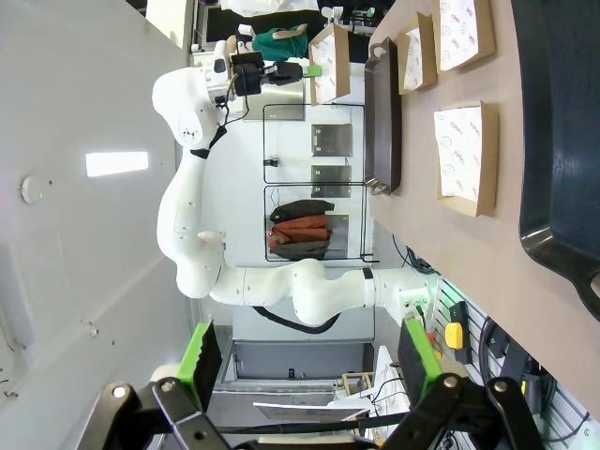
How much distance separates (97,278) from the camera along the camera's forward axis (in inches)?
92.68

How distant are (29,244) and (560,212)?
2.30m

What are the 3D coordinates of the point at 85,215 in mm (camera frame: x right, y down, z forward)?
(-1639, -139, 2227)

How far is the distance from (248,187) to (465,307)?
400.7 centimetres

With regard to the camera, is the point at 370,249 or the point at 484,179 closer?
the point at 484,179

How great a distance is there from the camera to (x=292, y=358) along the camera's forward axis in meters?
4.84

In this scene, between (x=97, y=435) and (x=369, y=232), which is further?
(x=369, y=232)

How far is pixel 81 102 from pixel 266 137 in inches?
104.49

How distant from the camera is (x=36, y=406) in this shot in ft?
4.67

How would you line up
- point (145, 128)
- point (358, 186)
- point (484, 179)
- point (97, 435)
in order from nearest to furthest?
point (97, 435), point (484, 179), point (145, 128), point (358, 186)

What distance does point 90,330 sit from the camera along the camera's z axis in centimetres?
220.5

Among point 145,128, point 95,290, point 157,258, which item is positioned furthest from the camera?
point 157,258

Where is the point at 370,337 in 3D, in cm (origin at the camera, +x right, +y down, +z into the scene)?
(99.6, 148.4, 465.0)

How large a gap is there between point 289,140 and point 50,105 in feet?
10.22

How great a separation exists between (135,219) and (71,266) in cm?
109.5

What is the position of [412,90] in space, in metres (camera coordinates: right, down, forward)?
(0.226, -0.291, 0.627)

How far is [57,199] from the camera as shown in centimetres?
186.7

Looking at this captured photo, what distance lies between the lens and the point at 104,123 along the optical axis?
240.6 cm

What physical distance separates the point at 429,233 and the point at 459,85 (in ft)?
0.91

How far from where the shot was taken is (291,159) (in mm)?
4429

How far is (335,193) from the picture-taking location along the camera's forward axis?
4441 mm

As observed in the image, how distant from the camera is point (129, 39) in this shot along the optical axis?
2.61 meters

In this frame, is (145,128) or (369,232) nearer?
(145,128)
